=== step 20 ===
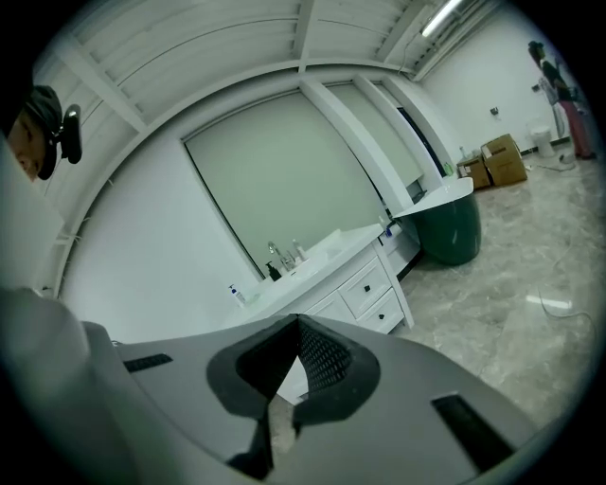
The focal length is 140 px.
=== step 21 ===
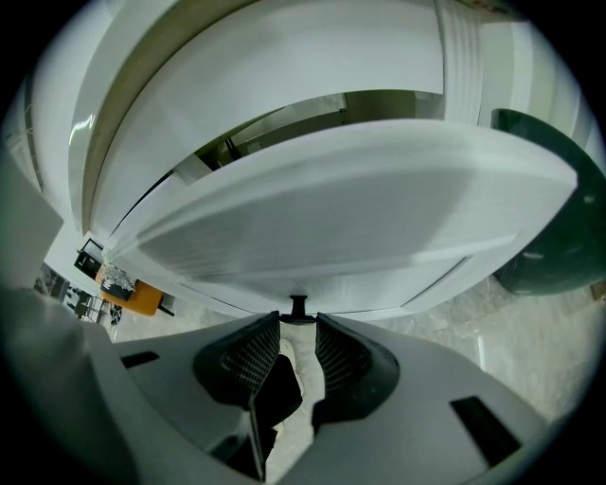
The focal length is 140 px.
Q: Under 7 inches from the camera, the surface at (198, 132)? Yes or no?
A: yes
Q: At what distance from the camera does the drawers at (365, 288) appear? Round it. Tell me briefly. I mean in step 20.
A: Somewhere near 27 inches.
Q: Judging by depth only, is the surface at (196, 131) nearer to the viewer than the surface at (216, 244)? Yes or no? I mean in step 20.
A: no
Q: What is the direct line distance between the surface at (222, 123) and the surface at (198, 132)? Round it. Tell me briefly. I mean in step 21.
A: roughly 1 inch
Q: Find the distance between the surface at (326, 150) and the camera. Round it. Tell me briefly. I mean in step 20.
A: Depth: 52 inches.
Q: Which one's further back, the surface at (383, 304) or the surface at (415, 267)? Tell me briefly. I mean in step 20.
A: Looks like the surface at (415, 267).
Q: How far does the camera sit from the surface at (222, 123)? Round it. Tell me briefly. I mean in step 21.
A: I'd estimate 3 inches.
